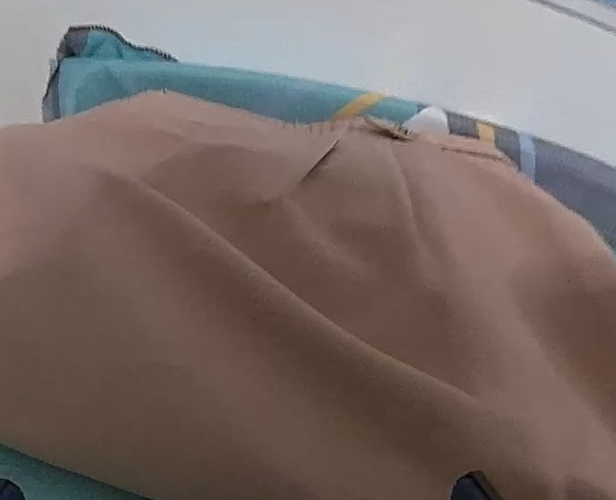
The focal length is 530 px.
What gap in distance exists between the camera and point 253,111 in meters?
0.332

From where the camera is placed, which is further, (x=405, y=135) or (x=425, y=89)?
(x=425, y=89)

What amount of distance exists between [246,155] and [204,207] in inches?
1.97

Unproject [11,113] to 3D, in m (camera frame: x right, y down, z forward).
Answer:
(-0.235, -0.121, 0.369)

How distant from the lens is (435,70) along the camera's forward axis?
1.050ft

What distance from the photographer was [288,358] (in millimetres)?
147

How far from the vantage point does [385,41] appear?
12.39 inches

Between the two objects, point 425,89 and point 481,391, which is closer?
point 481,391

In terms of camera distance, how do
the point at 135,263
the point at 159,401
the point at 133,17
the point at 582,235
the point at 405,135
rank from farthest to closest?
the point at 133,17, the point at 405,135, the point at 582,235, the point at 135,263, the point at 159,401

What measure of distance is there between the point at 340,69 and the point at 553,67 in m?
0.141

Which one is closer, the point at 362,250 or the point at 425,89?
the point at 362,250

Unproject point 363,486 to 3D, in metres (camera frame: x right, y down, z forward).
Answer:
(0.016, 0.063, 0.130)

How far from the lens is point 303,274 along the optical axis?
6.84 inches

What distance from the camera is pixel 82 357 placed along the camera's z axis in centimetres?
14.6

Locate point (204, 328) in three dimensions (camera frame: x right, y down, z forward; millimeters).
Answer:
(-31, 23, 152)

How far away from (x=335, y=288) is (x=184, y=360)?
0.055 metres

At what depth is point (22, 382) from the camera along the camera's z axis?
0.142m

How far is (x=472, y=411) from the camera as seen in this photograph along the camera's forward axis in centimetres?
13.9

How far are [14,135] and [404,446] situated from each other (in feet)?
0.811

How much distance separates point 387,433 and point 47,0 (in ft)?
1.179

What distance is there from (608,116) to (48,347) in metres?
0.355

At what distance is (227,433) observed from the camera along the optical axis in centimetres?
13.5

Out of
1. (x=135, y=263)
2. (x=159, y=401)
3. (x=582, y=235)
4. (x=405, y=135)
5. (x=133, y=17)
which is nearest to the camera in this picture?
(x=159, y=401)
